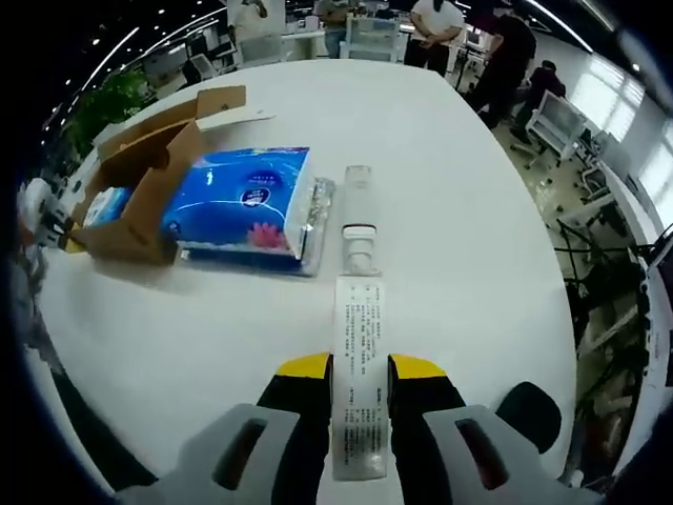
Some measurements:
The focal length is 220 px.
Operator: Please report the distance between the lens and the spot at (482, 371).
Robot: 153 mm
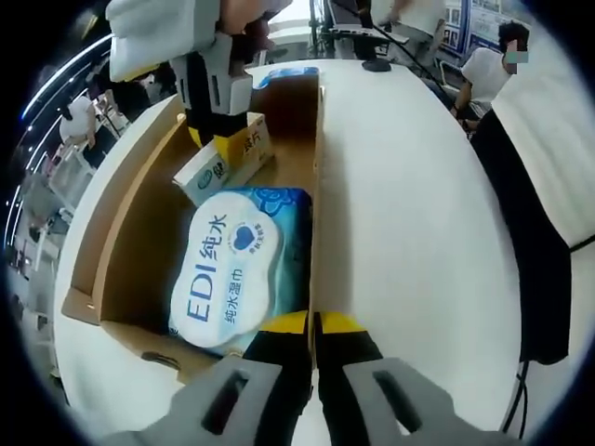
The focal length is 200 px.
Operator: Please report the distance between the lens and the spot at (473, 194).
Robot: 191 mm
